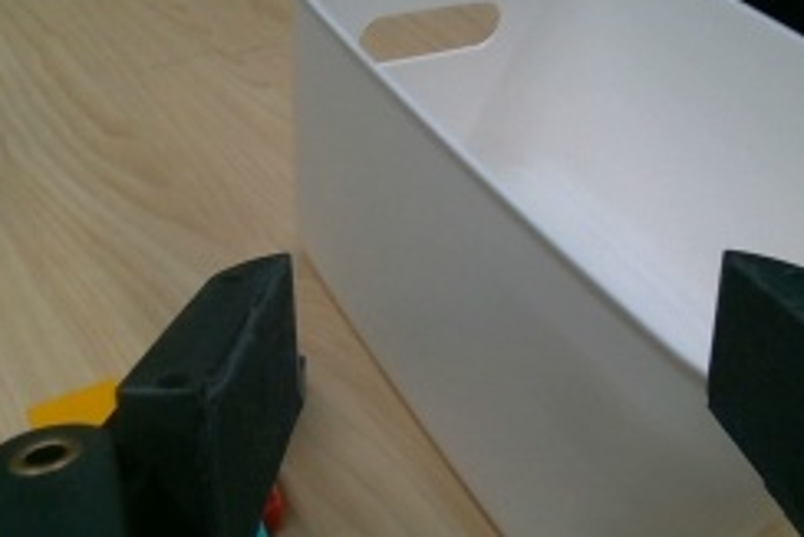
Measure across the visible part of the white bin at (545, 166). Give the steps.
Actual size: about 21.7 cm
Opposite edges: (383, 361), (783, 28)
Apparent size = sqrt((783 - 383)^2 + (361 - 28)^2) = 520 px
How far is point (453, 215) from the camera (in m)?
0.213
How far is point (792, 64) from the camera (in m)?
0.296
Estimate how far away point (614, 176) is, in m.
0.390
